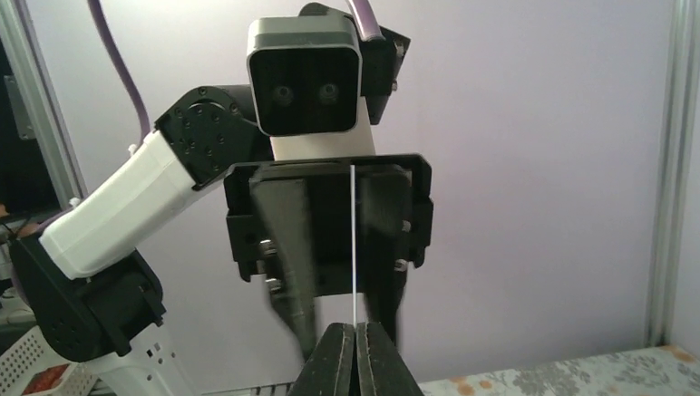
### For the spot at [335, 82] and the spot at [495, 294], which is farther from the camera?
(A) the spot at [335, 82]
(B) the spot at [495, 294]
(B) the spot at [495, 294]

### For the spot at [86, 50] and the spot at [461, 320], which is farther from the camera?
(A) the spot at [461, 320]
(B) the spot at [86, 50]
(A) the spot at [461, 320]

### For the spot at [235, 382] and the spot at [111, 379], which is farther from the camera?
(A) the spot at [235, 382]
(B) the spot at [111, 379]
(A) the spot at [235, 382]

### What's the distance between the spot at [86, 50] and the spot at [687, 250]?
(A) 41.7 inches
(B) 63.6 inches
(A) 41.7 inches

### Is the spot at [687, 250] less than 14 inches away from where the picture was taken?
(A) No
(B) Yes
(A) No

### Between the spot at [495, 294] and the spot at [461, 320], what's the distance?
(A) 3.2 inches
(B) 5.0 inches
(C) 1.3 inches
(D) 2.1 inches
(A) 3.2 inches

